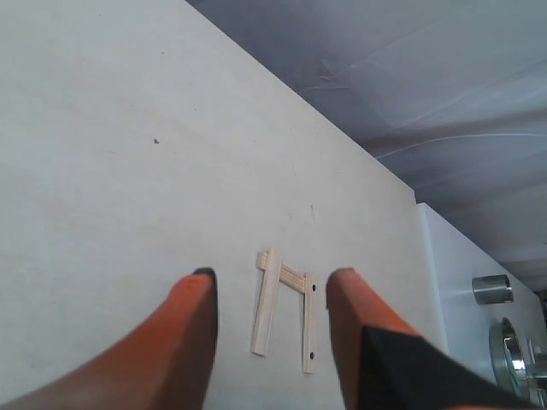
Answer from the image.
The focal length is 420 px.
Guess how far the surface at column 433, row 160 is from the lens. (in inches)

40.6 in

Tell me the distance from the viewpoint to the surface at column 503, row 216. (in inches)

51.2 in

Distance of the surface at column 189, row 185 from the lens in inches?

16.2 in

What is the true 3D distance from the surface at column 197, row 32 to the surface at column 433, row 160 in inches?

28.6 in

